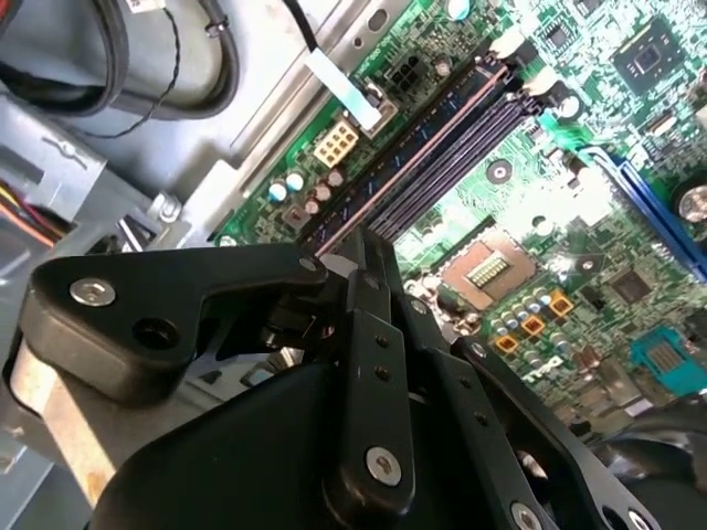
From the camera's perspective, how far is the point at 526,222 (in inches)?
8.56

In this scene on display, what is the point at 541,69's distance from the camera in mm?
175

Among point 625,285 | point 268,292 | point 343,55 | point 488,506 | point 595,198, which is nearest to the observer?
point 488,506

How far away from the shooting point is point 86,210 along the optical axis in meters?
0.182

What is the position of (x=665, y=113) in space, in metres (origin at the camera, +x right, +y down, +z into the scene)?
(0.137, -0.066, 0.189)

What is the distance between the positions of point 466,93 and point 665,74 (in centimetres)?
9.2

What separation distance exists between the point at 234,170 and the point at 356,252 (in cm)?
9.8

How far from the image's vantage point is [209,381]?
0.953 feet

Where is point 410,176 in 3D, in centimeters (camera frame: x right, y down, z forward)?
(2.6, -4.0, 20.0)

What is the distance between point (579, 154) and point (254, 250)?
0.161 m

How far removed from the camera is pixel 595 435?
10.03 inches

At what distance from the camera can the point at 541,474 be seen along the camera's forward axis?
0.304 ft

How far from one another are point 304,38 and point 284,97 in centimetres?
3.2

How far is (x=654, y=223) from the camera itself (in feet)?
0.677

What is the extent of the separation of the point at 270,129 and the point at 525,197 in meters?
0.126

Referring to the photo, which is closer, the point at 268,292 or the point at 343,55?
the point at 268,292

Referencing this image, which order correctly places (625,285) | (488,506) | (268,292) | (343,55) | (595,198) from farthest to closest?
(625,285)
(595,198)
(343,55)
(268,292)
(488,506)

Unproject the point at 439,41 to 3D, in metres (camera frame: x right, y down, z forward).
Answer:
(0.035, -0.090, 0.176)

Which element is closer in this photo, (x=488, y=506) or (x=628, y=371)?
(x=488, y=506)

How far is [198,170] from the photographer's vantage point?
0.219m

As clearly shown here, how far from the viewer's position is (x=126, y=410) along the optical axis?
66 millimetres

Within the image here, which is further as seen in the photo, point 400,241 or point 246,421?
point 400,241

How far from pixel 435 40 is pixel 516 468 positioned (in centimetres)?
16.2
